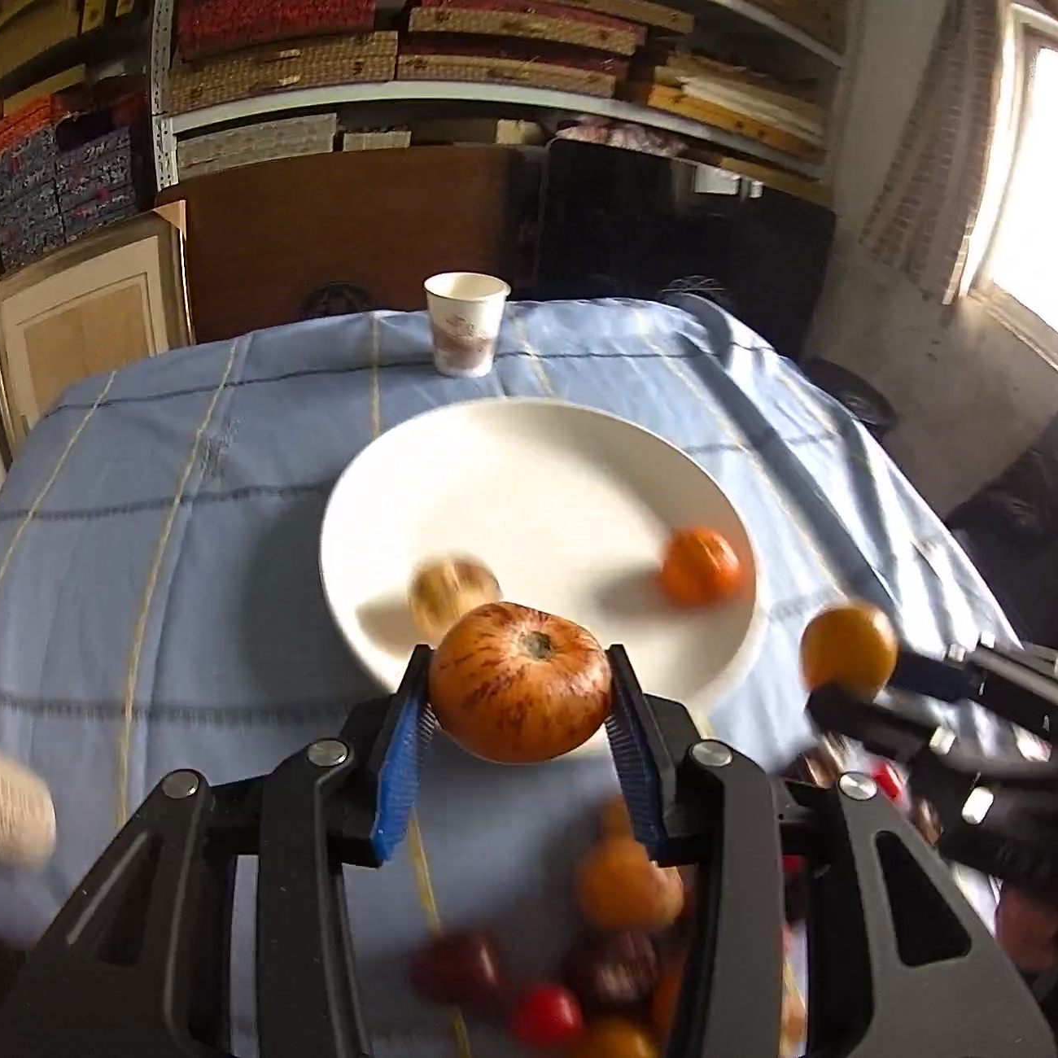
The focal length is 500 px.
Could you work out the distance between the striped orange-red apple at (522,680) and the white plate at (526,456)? Approximately 27.6 cm.
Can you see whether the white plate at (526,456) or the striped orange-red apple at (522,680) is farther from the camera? The white plate.
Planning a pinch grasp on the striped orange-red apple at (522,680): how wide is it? Approximately 4.0 cm.
